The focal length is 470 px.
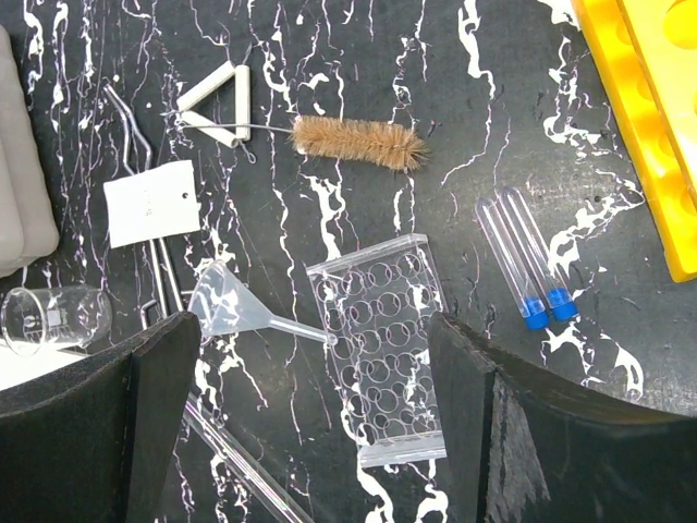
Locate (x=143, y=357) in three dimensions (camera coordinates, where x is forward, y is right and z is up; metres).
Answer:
(0.104, -0.046, -0.022)

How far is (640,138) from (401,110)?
0.14m

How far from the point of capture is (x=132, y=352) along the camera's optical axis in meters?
0.10

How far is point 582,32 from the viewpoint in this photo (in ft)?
0.89

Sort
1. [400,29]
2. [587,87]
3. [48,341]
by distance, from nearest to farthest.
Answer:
[587,87] → [400,29] → [48,341]

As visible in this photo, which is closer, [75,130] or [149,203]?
[149,203]

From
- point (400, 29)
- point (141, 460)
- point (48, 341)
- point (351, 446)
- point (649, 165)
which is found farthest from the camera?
point (48, 341)

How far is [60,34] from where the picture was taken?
1.457 feet

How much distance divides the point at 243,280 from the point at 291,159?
10.1 cm

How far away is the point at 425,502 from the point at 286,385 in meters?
0.13

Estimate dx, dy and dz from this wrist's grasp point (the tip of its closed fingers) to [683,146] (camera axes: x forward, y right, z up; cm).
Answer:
(3.0, 13.7, 6.2)

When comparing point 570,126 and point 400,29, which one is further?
point 400,29

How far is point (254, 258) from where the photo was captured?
36.6 centimetres

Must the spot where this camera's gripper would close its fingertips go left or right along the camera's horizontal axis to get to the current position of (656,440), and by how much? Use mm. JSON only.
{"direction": "right", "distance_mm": 43}

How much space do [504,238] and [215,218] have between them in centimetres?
22.3

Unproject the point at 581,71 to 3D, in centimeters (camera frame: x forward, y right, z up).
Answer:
(27.3, 13.3, 10.9)

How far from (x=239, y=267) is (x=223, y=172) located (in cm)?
7.6

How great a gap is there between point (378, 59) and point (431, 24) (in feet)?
0.13

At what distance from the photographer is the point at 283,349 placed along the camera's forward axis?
35.8cm

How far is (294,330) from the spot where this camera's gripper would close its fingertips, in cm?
19.5

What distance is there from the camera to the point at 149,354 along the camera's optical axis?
0.354 feet

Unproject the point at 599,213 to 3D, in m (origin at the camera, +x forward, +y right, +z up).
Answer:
(0.272, 0.143, 0.027)

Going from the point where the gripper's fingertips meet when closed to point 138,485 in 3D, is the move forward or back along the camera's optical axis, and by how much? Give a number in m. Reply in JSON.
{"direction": "back", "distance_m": 0.047}

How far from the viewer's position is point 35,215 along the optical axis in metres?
0.40

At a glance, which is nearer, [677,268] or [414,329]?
[677,268]

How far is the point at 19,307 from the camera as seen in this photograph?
1.288ft

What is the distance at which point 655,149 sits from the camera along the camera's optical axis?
248mm
